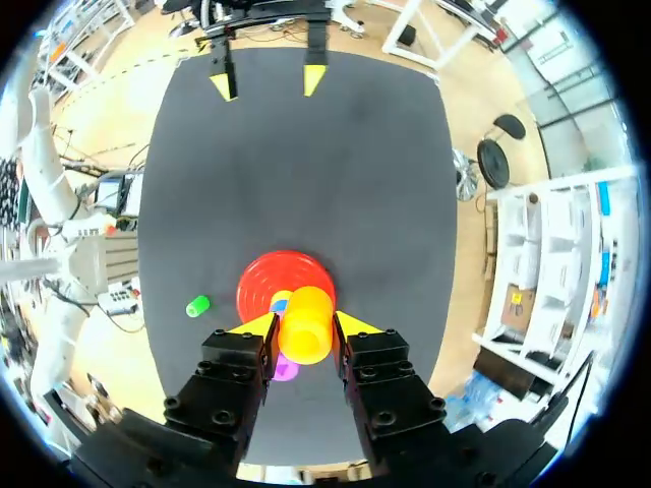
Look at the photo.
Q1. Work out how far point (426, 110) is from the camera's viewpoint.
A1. 15.0 inches

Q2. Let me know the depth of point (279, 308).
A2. 10.7 inches

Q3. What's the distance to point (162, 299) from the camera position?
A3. 13.6 inches

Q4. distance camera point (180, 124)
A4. 13.4 inches

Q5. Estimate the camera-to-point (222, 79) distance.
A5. 6.8 inches

